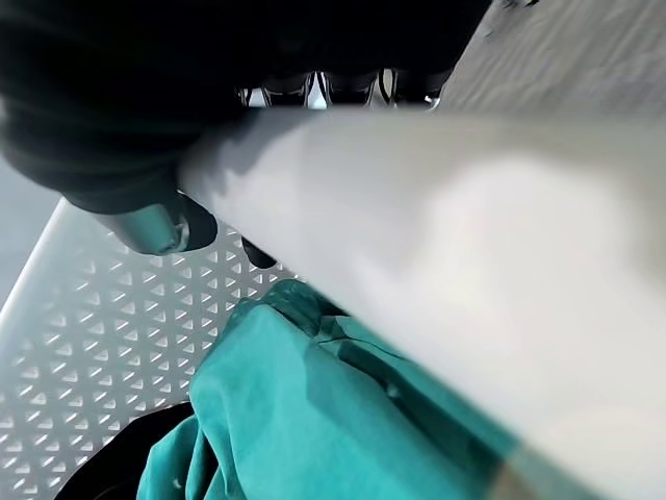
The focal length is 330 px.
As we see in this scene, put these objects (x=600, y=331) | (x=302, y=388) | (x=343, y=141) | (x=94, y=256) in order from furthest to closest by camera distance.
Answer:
(x=94, y=256) → (x=302, y=388) → (x=343, y=141) → (x=600, y=331)

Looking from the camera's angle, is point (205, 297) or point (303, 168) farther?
point (205, 297)

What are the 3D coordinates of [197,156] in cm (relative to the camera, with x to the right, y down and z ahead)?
(-3.5, -3.1, 9.5)

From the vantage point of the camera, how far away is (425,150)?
0.230ft

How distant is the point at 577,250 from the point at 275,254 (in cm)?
7.6

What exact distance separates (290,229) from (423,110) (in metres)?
0.04

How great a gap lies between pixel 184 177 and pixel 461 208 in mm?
80

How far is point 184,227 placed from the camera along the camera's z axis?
0.373ft

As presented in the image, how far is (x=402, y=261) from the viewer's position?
3.11 inches

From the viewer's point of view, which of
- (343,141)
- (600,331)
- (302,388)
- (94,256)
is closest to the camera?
(600,331)

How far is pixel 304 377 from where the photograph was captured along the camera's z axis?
12.5cm

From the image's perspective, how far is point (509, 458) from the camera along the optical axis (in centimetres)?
7.9

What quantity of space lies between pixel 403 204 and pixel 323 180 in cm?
2.3

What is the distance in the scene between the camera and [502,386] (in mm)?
69

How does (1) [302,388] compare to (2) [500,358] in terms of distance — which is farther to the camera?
(1) [302,388]

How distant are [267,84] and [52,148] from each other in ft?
0.15

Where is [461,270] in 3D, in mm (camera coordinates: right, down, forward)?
(31, 1, 71)

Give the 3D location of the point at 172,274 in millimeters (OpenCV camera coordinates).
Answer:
(-78, 5, 177)

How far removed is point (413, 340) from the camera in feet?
0.28

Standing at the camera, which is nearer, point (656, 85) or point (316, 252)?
point (316, 252)

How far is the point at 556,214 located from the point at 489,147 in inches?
0.54

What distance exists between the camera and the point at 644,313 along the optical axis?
0.04 m

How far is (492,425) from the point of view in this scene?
85mm
